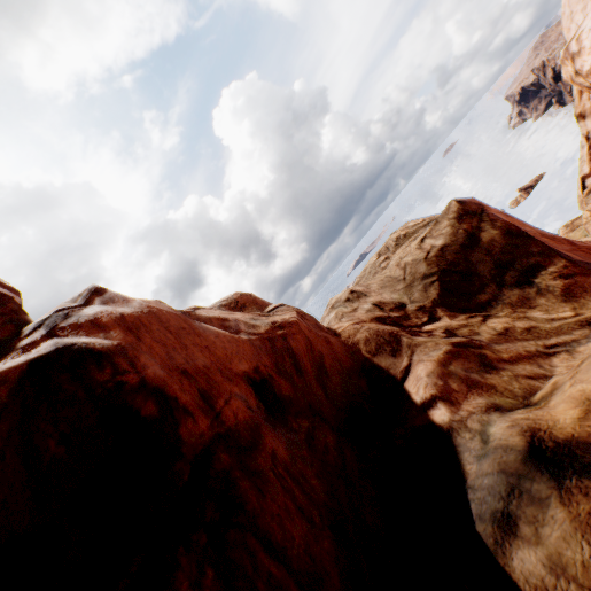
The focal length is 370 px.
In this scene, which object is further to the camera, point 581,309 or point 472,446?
point 581,309

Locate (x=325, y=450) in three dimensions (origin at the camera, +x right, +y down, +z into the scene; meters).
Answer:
(0.51, 2.71, 6.78)

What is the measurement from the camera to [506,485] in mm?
4530

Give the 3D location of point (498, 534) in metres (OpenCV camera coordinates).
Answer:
(2.19, 2.56, 4.33)

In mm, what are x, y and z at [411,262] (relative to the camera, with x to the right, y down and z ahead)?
(4029, -1221, 13070)

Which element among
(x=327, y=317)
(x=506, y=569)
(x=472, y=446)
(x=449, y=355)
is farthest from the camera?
(x=327, y=317)

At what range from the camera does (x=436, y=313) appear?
427 inches

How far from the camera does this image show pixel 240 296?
13.4 m

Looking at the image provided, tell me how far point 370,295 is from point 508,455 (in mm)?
9378

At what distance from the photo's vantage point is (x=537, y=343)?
802 centimetres

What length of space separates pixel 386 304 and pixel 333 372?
4585mm

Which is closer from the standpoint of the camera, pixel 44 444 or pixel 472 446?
pixel 44 444

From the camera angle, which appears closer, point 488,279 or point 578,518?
point 578,518

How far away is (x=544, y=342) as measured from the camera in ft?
26.4

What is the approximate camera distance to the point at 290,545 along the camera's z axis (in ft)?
14.9

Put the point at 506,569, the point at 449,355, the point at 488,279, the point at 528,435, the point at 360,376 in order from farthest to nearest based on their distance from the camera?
the point at 488,279
the point at 360,376
the point at 449,355
the point at 528,435
the point at 506,569

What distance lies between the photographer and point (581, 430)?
4589 mm

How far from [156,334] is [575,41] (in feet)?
123

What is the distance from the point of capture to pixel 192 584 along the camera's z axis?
3.63m

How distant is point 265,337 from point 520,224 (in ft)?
32.1

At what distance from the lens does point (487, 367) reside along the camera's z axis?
7.26m

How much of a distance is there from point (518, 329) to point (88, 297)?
30.3 feet

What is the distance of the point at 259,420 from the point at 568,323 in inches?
278
